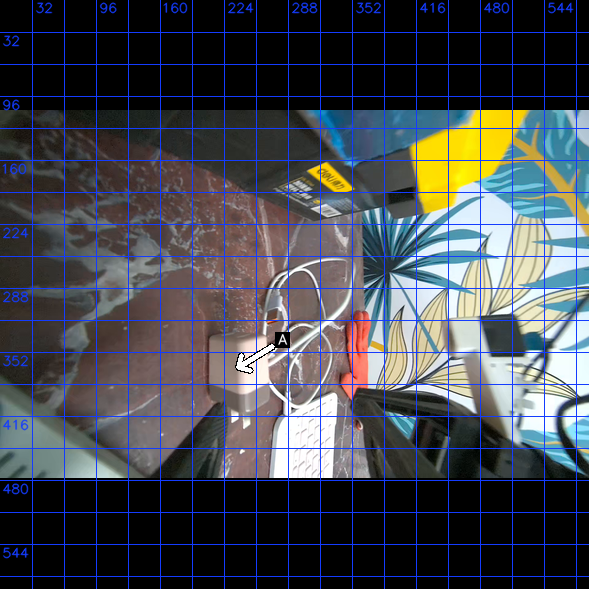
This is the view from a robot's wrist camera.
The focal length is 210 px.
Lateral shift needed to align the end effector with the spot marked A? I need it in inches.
1.4 inches to the left.
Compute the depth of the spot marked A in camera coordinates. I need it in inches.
5.2 inches.
